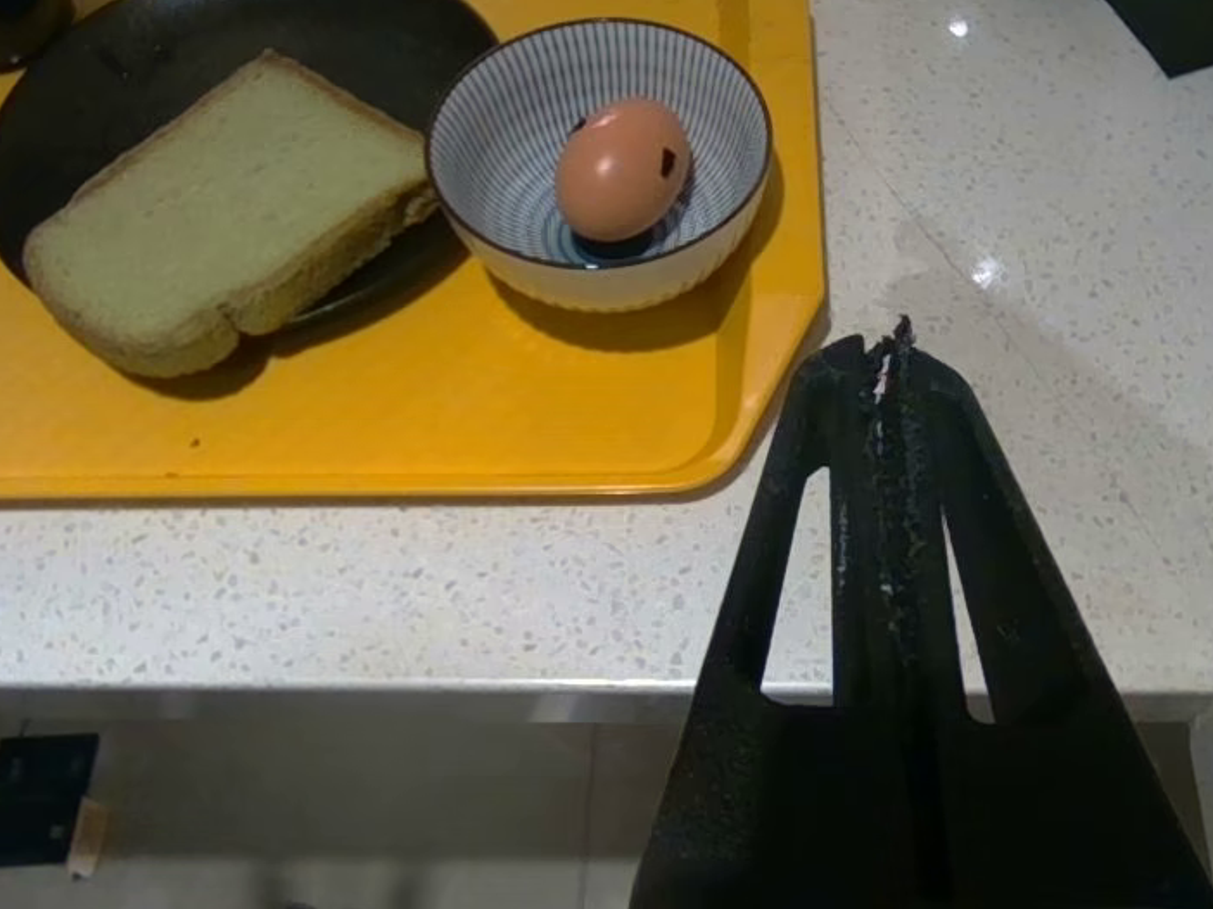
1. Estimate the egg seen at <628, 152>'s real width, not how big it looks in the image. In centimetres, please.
5 cm.
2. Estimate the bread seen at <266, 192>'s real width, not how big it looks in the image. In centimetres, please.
13 cm.
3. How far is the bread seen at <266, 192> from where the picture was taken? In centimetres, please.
40 cm.
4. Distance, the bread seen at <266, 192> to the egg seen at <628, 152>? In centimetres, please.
14 cm.
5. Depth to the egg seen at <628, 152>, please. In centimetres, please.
38 cm.
